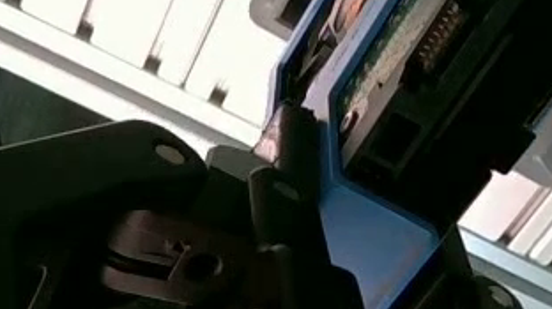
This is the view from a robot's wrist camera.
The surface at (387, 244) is 268 mm above the table.
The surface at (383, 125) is 263 mm above the table.
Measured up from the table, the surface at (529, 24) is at 265 mm.
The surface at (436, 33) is 260 mm above the table.
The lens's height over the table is 378 mm.
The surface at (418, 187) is 264 mm above the table.
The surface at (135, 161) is 286 mm above the table.
